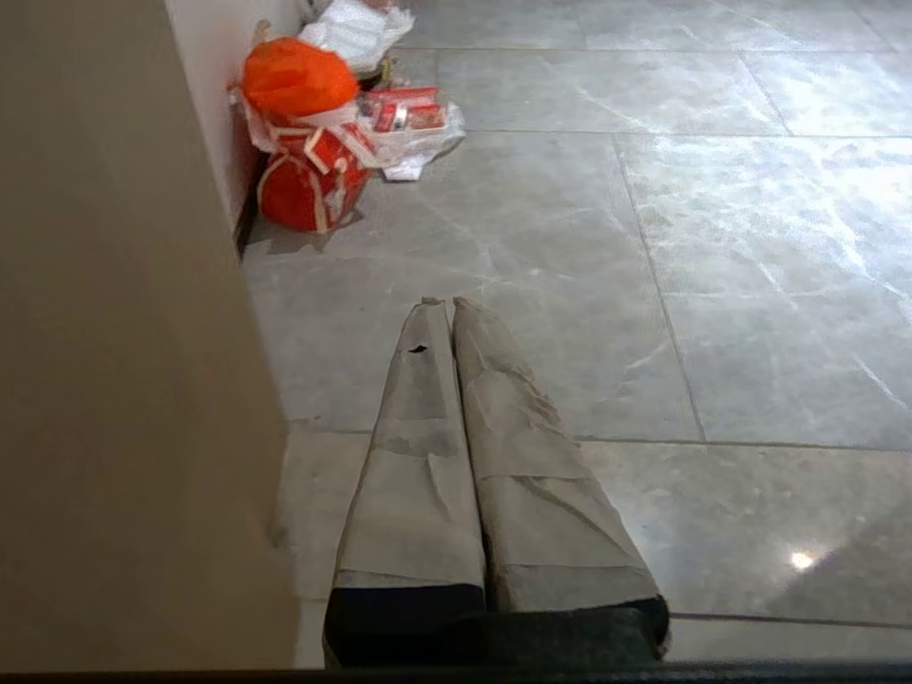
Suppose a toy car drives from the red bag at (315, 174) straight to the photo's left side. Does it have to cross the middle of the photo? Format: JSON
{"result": "no"}

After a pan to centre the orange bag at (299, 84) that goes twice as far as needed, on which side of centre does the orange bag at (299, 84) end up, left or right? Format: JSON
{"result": "right"}

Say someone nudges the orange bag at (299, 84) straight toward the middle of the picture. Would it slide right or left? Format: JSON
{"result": "right"}

